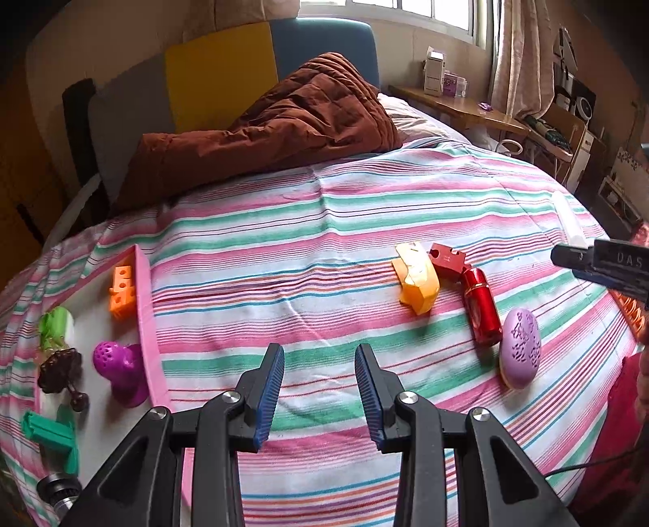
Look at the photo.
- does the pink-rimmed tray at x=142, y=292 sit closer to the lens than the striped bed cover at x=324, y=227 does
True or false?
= true
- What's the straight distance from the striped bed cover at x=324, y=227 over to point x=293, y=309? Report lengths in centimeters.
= 10.1
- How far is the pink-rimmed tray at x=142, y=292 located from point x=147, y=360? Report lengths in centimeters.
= 7.4
